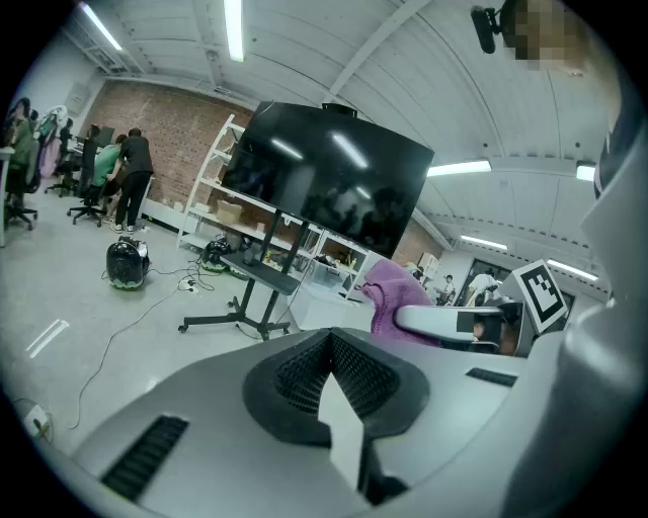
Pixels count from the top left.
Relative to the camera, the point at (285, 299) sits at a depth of 1.96m.
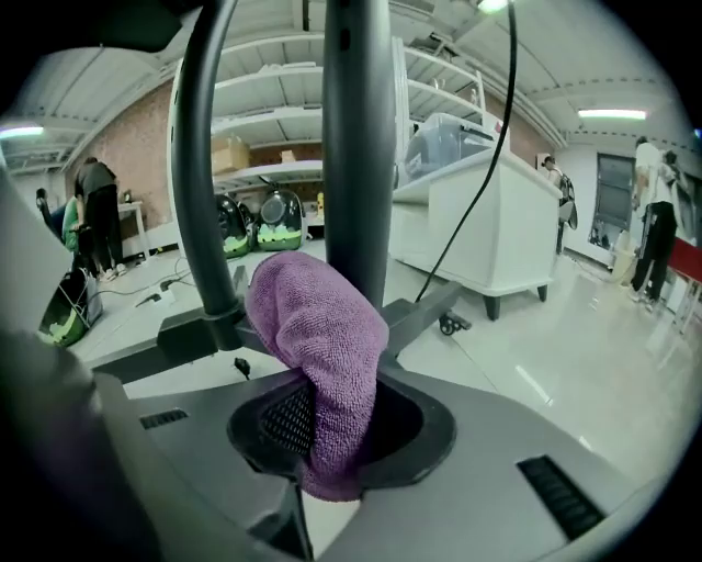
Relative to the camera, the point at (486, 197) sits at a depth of 0.32m.
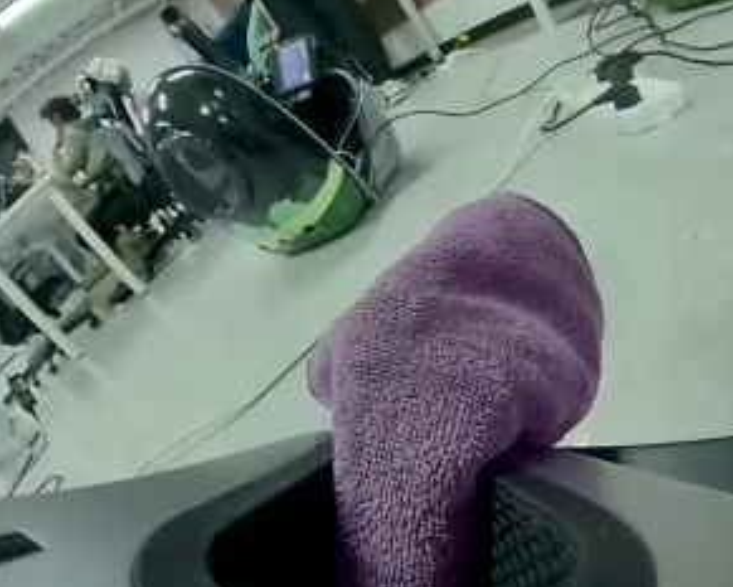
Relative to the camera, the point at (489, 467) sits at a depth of 0.09m.
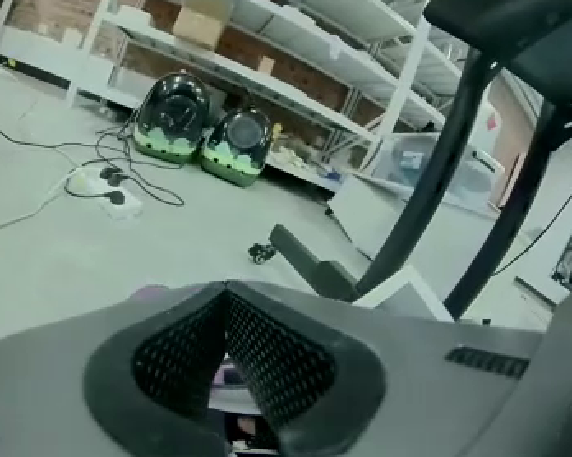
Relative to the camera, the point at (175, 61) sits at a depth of 1.52m.
